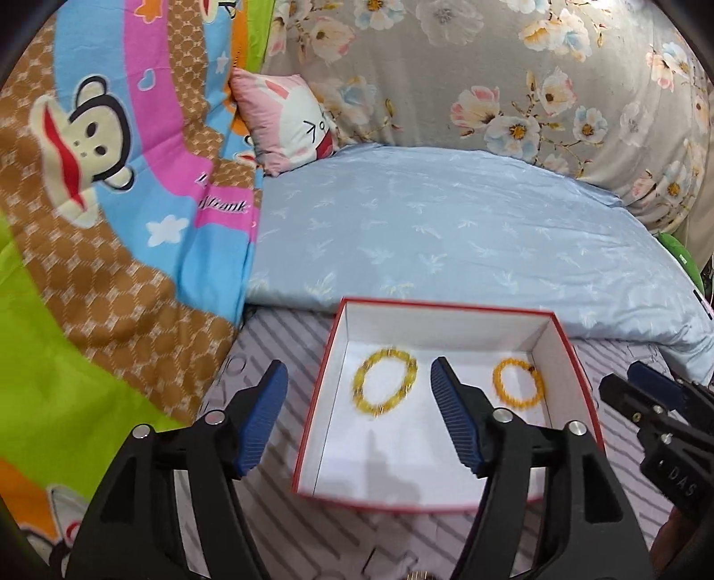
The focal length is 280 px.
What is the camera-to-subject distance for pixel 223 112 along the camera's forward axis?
53.0 centimetres

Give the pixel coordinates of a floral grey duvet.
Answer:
(491, 67)

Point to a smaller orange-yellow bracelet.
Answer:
(496, 383)

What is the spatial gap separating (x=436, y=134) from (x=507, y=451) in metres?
1.033

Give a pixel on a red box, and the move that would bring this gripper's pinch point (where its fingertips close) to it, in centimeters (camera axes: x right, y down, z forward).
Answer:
(446, 307), offset (8.7, -1.7, 12.6)

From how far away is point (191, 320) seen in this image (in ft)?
0.974

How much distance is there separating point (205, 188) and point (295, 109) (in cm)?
44.8

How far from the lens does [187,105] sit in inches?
14.23

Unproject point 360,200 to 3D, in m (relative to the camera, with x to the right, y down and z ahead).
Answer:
(0.007, -0.175, 0.522)

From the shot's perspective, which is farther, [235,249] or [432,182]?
[432,182]

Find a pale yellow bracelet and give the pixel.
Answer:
(355, 384)

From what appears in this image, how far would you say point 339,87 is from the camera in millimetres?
776

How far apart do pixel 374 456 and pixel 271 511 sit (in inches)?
3.93

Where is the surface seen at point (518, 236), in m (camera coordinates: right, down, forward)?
(0.293, -0.096, 0.432)

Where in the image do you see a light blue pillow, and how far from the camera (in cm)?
(446, 232), 42.8 cm

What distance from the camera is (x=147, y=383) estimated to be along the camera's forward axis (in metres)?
0.222

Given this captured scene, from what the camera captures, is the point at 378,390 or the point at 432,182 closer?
the point at 378,390

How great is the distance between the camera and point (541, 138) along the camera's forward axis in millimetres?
738

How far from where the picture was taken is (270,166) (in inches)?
26.40

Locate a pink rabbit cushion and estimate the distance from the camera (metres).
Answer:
(285, 120), 0.643 metres

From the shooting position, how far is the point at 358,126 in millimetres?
882

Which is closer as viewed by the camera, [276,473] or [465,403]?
[465,403]

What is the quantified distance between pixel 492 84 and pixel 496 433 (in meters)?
1.029
